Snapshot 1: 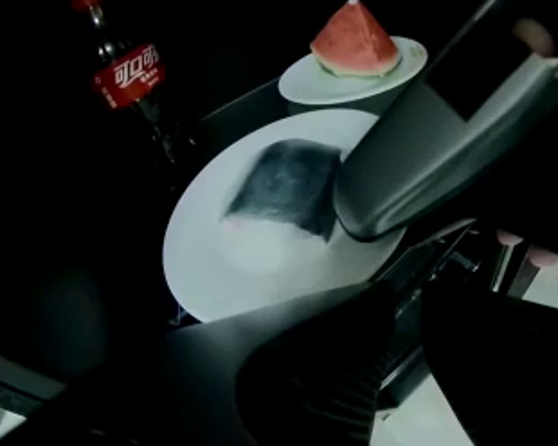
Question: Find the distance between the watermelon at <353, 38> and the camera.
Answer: 19cm

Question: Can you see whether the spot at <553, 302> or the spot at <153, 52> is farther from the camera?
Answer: The spot at <553, 302>

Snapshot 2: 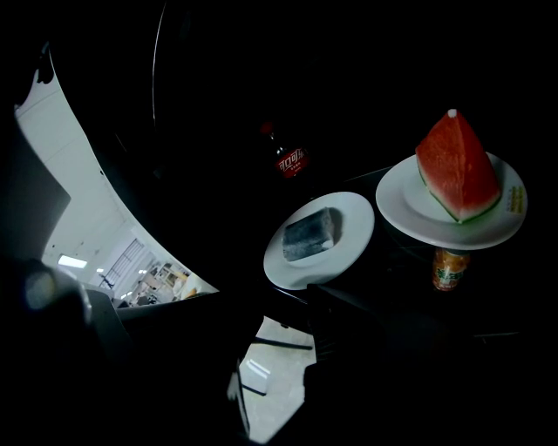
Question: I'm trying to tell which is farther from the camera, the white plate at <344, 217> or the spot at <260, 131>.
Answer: The spot at <260, 131>

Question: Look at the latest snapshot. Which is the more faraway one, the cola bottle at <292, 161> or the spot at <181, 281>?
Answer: The spot at <181, 281>

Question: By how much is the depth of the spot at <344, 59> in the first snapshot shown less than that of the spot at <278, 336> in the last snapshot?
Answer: 43cm

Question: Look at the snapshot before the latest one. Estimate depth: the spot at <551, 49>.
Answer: 4cm

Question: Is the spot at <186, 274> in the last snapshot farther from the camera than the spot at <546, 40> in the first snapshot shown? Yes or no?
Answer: Yes

